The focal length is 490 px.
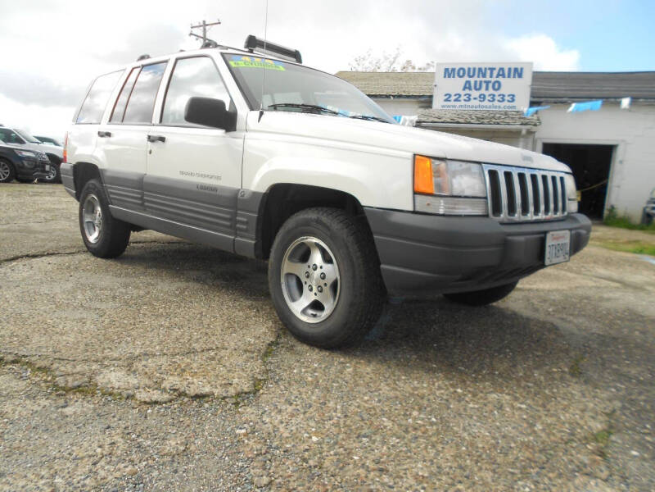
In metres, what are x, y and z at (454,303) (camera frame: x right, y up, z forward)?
(1.03, -0.47, 3.99)

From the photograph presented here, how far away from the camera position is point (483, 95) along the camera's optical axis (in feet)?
43.7

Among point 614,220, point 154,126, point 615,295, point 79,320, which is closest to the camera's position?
point 79,320

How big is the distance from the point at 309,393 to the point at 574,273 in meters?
4.36

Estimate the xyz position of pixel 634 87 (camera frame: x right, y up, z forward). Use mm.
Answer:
(8449, 4366, 13625)

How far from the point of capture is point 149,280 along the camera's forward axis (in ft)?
13.3

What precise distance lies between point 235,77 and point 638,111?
1228 cm

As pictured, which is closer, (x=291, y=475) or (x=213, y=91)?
(x=291, y=475)

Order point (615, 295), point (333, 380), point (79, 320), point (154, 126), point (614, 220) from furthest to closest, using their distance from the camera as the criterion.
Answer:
point (614, 220)
point (615, 295)
point (154, 126)
point (79, 320)
point (333, 380)

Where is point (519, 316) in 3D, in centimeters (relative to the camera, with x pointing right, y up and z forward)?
(146, -53, 375)

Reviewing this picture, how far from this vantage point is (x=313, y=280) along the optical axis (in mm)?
2822

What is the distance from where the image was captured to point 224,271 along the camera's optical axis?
4.50 m

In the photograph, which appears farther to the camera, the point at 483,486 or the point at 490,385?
the point at 490,385

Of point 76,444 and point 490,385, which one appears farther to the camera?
point 490,385

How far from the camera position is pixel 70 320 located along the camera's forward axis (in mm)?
3043

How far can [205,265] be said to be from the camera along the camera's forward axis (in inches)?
186

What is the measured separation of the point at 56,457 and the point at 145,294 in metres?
1.99

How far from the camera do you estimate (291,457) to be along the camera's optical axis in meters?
1.82

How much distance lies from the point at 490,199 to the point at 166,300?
233 centimetres

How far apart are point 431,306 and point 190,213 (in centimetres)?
196

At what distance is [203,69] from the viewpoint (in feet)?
11.8

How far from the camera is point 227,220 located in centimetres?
328

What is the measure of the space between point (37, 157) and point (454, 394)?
15595 millimetres
